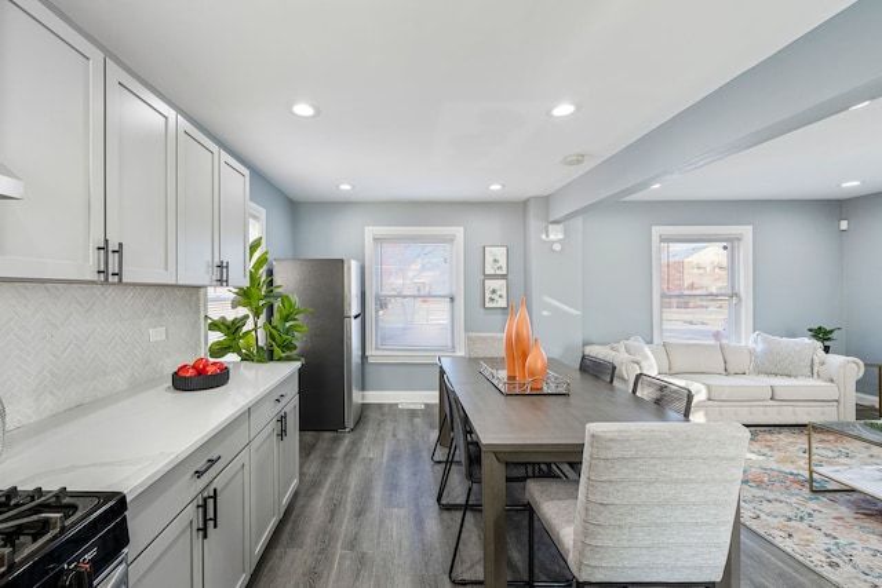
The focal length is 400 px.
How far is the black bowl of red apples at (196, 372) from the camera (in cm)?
202.7
